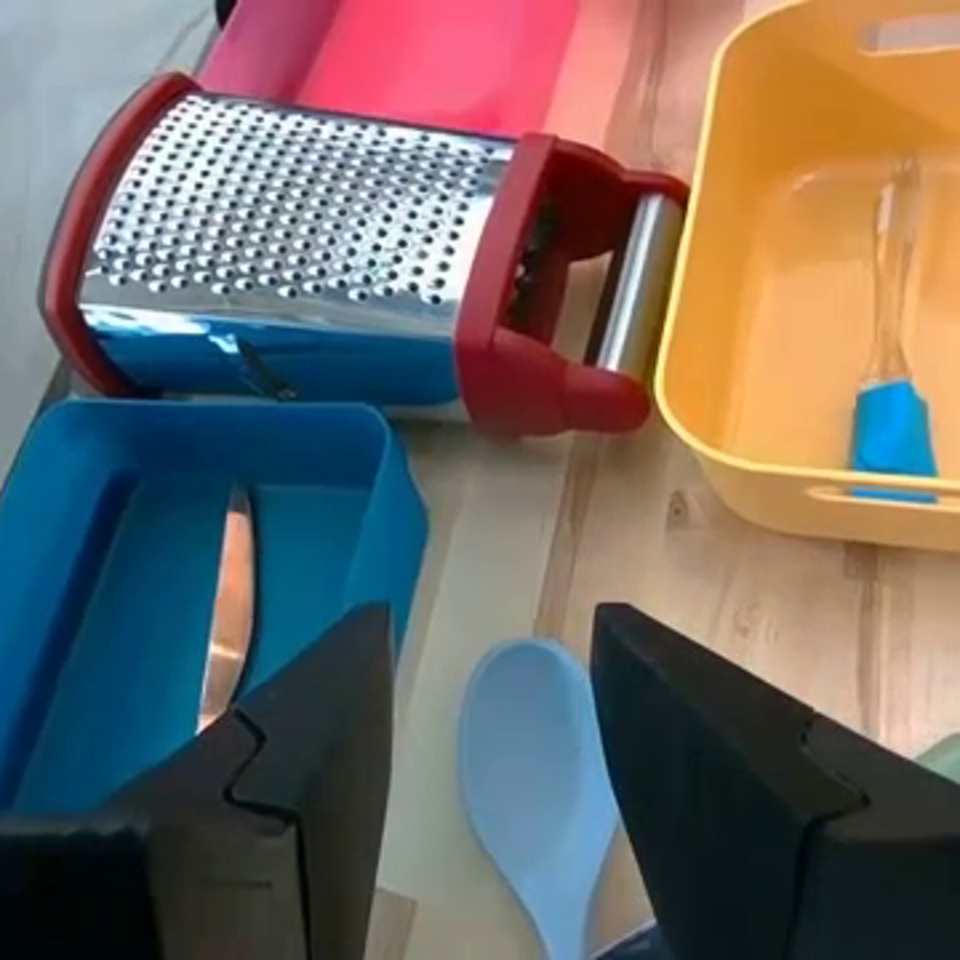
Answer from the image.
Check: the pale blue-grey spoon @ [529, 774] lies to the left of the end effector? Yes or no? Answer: No.
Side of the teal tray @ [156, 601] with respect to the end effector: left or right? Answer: Left!
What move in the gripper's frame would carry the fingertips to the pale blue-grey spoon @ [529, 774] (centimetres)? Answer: Shift 2.9 cm right, 14.4 cm down and 15.6 cm forward.
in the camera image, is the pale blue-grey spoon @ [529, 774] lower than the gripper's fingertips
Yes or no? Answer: Yes.
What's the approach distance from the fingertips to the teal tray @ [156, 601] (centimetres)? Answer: Roughly 27.1 cm ahead of the tips.
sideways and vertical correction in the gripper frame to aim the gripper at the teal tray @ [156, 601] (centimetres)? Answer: To center the teal tray @ [156, 601] on the tool axis, the gripper moves 13.5 cm left and 13.5 cm down.
